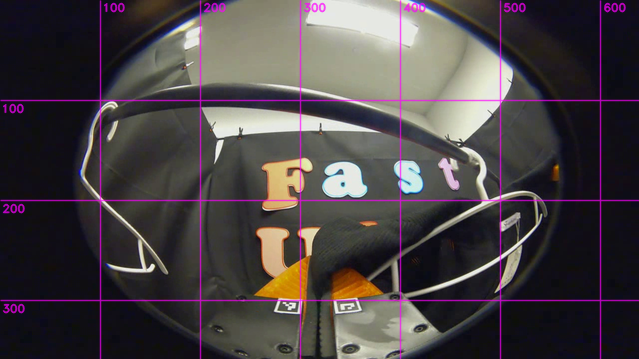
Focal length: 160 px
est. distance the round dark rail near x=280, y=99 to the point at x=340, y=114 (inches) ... 1.2
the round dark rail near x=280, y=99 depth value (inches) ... 2.6
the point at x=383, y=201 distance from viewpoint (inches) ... 30.5
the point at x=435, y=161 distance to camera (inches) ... 35.8
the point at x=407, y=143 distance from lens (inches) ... 39.1
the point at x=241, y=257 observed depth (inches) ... 26.3
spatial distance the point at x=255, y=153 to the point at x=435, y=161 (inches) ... 48.7
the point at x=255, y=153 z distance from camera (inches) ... 37.4
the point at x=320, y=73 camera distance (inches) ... 60.0
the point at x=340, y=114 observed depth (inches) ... 3.0
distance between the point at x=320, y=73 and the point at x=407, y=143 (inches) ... 56.9
